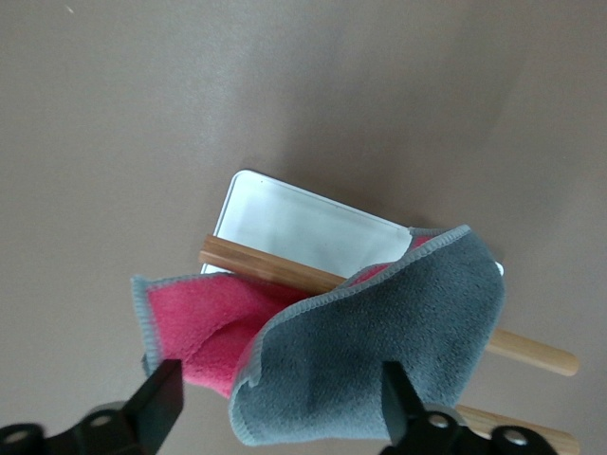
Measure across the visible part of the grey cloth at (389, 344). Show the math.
Real size ≈ 14.3 cm
Edge pixels: (238, 437), (501, 277)
Apparent size = √((501 − 238)² + (437 − 277)²) = 308 px
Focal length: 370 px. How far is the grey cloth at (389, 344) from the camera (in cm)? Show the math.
Depth = focal length × real size / apparent size = 370 × 14.3 / 308 = 17.2 cm
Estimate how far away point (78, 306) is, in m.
0.298
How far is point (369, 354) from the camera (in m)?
0.167
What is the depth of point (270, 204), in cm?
28.2
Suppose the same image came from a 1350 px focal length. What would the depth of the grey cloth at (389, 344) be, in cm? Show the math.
Depth = focal length × real size / apparent size = 1350 × 14.3 / 308 = 62.7 cm
